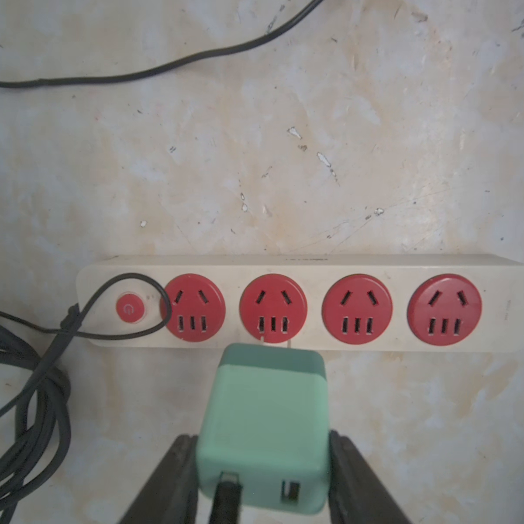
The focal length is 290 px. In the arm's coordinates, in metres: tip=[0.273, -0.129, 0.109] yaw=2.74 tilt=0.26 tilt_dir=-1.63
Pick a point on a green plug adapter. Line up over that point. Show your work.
Green plug adapter: at (263, 409)
Spot straight below the gripper: (253, 442)
Gap right in the image ≈ 0.003 m
Gap up in the image ≈ 0.013 m
Image right, in the arm's axes = (cos(yaw), sin(yaw)) = (cos(2.74), sin(2.74)) = (-0.920, 0.391)
Image up, in the arm's axes = (-sin(yaw), cos(yaw)) = (-0.391, -0.920)
Move = gap right * image right + gap up * image up = 0.003 * (-0.920, 0.391) + 0.013 * (-0.391, -0.920) = (-0.008, -0.011) m
Goal = tip + move = (0.273, -0.129) + (-0.008, -0.011) = (0.265, -0.140) m
Length of the move = sqrt((-0.008)^2 + (-0.011)^2) = 0.014 m
Lined up already (within 0.02 m)? 0.014 < 0.02, so yes
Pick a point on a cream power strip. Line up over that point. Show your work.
Cream power strip: at (505, 308)
Spot straight below the gripper: (253, 442)
Gap right in the image ≈ 0.125 m
Gap up in the image ≈ 0.020 m
Image right, in the arm's axes = (cos(yaw), sin(yaw)) = (cos(2.74), sin(2.74)) = (-0.920, 0.391)
Image up, in the arm's axes = (-sin(yaw), cos(yaw)) = (-0.391, -0.920)
Move = gap right * image right + gap up * image up = 0.125 * (-0.920, 0.391) + 0.020 * (-0.391, -0.920) = (-0.123, 0.030) m
Goal = tip + move = (0.273, -0.129) + (-0.123, 0.030) = (0.150, -0.099) m
Length of the move = sqrt((-0.123)^2 + 0.030^2) = 0.127 m
Lined up already (within 0.02 m)? 0.127 >= 0.02, so no
